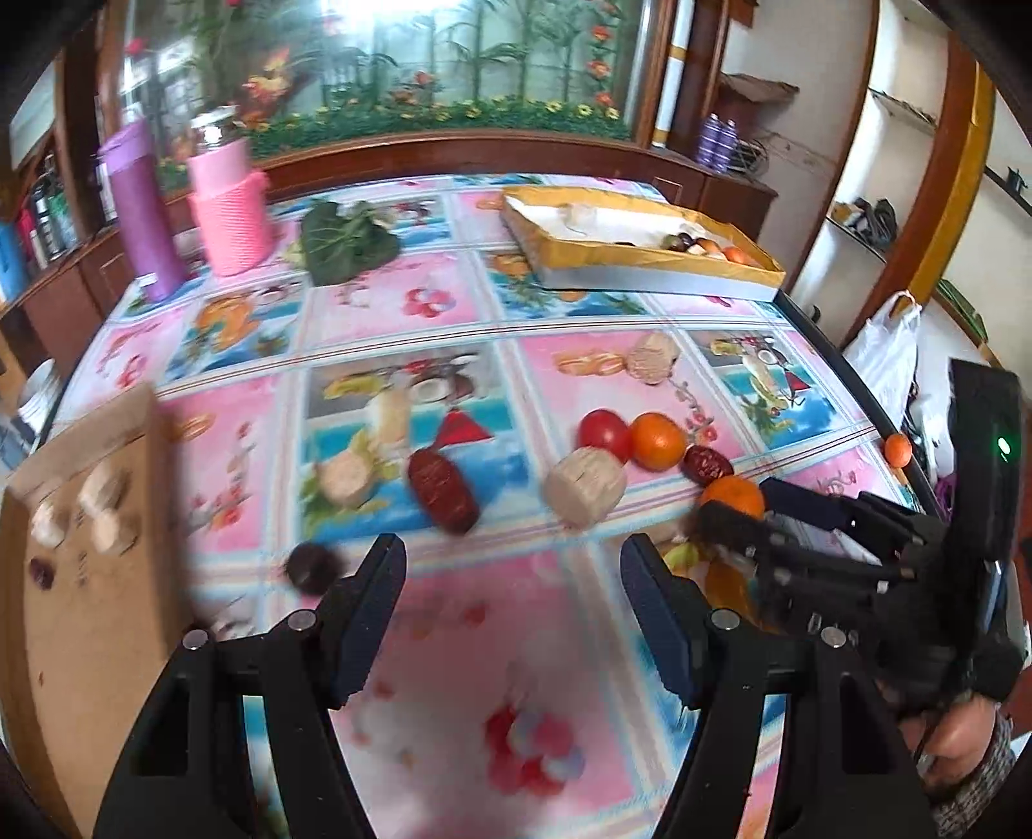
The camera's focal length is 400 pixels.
**Question:** After a 90-degree counterclockwise rotation of the image, is the beige chunk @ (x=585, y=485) positioned above or below the dark round fruit @ (x=313, y=566)?
**Answer:** Above.

**Question:** After rotating the picture a whole turn, is the beige chunk on the right or left of the dark round fruit @ (x=313, y=566)?
**Answer:** Right.

